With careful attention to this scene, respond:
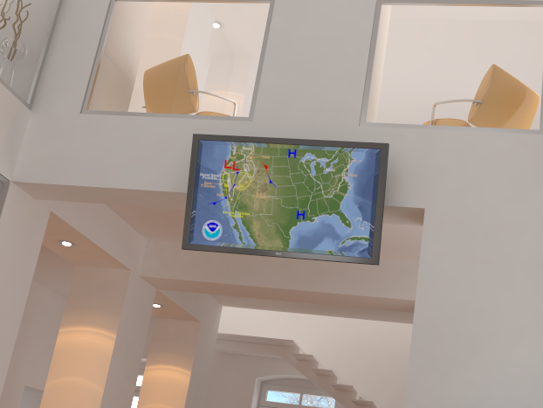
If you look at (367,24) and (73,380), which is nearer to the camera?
(367,24)

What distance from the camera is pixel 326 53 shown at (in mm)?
5874

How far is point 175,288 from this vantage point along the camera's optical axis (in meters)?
8.57

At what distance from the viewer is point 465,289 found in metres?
4.94

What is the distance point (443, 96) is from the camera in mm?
5529

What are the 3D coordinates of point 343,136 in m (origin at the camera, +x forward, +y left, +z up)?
(5.57, -0.52, 0.48)

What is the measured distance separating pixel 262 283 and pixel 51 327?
4.99 m

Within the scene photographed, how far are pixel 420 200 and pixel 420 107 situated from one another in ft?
2.42

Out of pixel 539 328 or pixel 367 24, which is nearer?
pixel 539 328

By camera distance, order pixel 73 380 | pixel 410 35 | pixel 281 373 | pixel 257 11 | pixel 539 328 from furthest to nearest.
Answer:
pixel 281 373 → pixel 73 380 → pixel 257 11 → pixel 410 35 → pixel 539 328

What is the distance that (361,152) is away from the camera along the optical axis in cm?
521

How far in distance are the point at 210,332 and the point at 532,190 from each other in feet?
20.5

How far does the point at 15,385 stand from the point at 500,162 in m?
8.11

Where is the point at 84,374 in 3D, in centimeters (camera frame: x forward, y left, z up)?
(779, 185, -169)

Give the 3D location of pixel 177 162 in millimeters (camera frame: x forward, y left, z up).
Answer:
(5815, 687, 300)

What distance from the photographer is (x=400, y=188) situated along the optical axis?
5316 millimetres

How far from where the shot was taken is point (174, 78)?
6.14 metres

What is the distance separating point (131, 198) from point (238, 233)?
1085 millimetres

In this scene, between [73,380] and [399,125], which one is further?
[73,380]

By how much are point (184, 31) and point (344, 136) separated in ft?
5.42

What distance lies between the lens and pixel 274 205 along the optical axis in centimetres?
533

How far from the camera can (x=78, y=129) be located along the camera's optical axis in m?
6.14

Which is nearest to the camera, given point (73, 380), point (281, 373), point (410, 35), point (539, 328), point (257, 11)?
point (539, 328)
